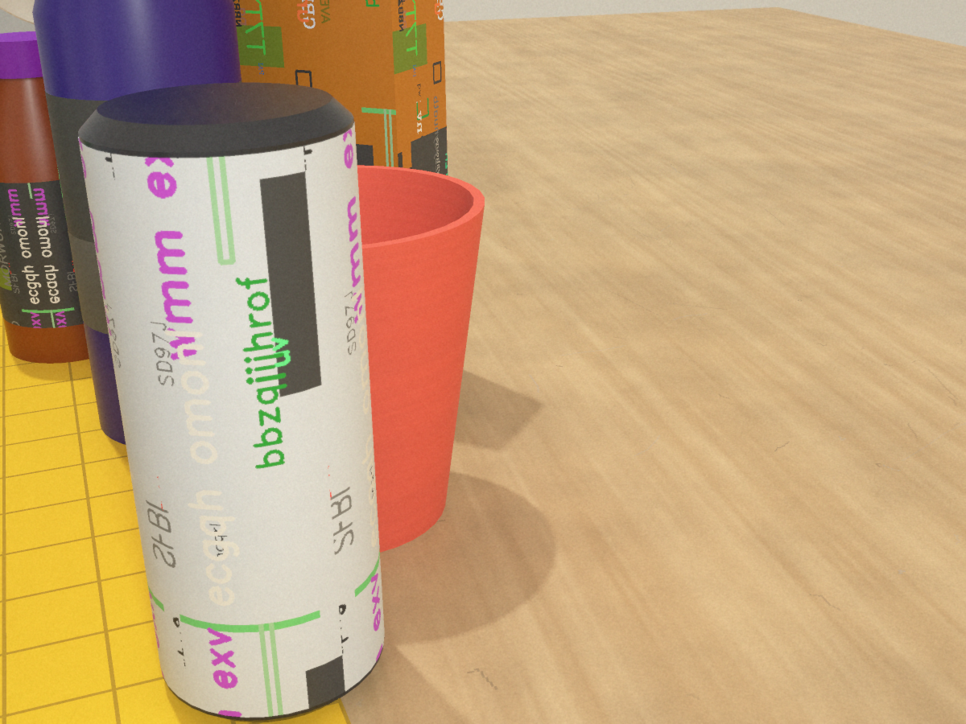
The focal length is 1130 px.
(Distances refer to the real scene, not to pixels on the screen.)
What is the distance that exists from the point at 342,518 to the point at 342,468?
1.2 centimetres

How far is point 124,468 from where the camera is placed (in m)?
0.365

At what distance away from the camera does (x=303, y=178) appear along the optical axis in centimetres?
20.9

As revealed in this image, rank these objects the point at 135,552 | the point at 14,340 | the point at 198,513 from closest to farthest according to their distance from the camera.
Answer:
1. the point at 198,513
2. the point at 135,552
3. the point at 14,340

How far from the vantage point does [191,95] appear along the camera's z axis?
22.9 cm

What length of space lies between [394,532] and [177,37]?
157mm

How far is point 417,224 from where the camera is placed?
34.0 cm

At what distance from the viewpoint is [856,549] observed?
0.317 metres

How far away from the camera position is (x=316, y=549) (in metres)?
0.238

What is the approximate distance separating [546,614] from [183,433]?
0.372 ft

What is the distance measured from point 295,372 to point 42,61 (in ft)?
0.589

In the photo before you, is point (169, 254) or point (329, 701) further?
point (329, 701)

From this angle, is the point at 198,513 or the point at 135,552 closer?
the point at 198,513

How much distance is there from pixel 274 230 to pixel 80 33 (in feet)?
0.513

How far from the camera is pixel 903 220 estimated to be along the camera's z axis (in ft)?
2.010

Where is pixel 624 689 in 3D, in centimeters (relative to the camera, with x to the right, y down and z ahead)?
(3.3, 7.6, 26.4)

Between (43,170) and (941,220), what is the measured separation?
45.2 centimetres

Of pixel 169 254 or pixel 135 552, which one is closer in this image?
pixel 169 254

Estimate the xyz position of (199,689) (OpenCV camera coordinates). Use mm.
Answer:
(-62, 72, 249)

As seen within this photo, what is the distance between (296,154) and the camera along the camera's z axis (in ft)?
0.678

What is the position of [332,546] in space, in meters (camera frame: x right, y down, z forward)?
(-0.032, 0.039, 0.241)

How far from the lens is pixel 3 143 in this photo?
0.413 metres

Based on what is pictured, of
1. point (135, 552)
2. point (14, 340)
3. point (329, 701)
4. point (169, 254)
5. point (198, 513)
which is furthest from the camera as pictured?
point (14, 340)
